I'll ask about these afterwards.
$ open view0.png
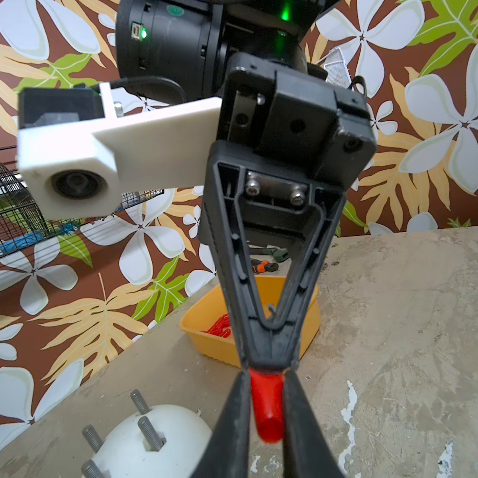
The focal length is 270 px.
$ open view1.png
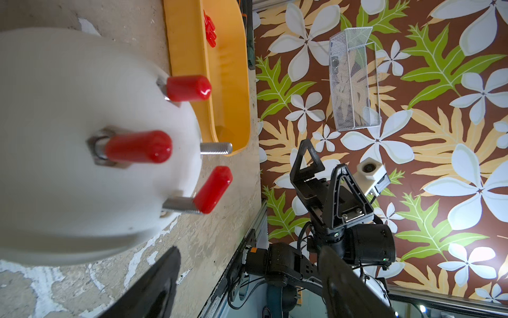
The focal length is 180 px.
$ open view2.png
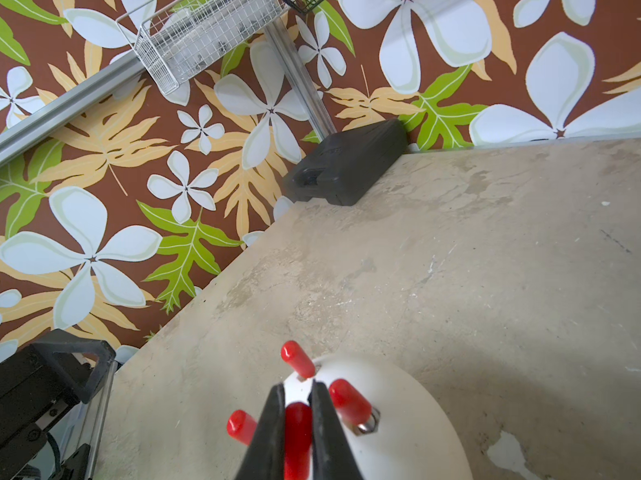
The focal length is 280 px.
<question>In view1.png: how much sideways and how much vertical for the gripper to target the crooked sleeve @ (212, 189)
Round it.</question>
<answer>2 centimetres to the left and 3 centimetres up in the gripper's frame.</answer>
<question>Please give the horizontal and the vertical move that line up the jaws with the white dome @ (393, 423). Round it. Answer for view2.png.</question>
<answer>Shift 4 centimetres to the right and 3 centimetres down.</answer>
